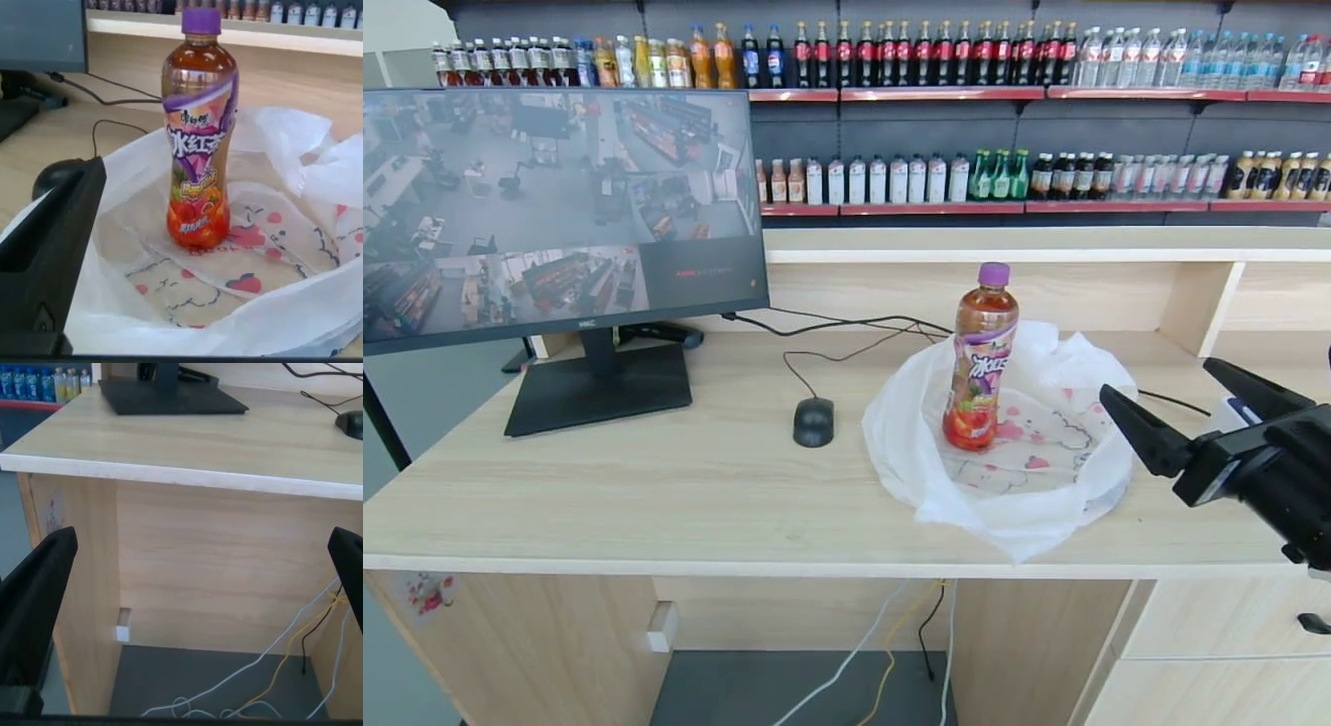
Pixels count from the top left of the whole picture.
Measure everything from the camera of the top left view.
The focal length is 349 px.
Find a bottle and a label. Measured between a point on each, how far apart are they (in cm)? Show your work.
Bottle: pixel (199, 80), depth ~ 25.7 cm
Label: pixel (197, 149), depth ~ 28.4 cm
Offset across the image ~ 4.9 cm
Depth offset = 28.4 - 25.7 = 2.7 cm
Straight-line distance = sqrt(offset across the image**2 + depth offset**2) = sqrt(4.9**2 + 2.7**2) = 5.6 cm
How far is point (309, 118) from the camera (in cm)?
34.5
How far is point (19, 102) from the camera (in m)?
0.675
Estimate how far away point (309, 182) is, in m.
0.326
